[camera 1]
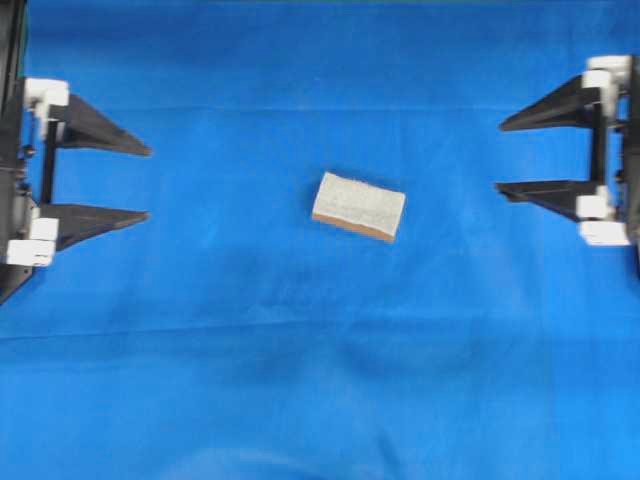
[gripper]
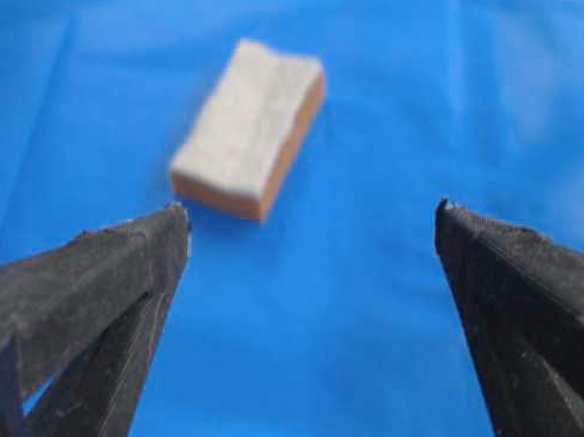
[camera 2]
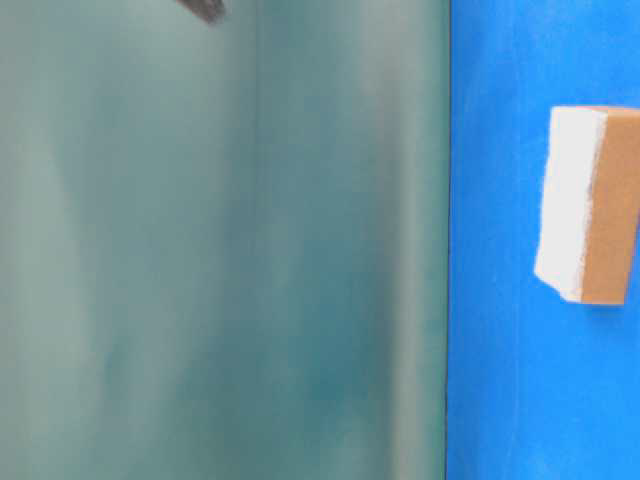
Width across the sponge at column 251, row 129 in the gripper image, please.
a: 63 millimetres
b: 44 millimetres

a

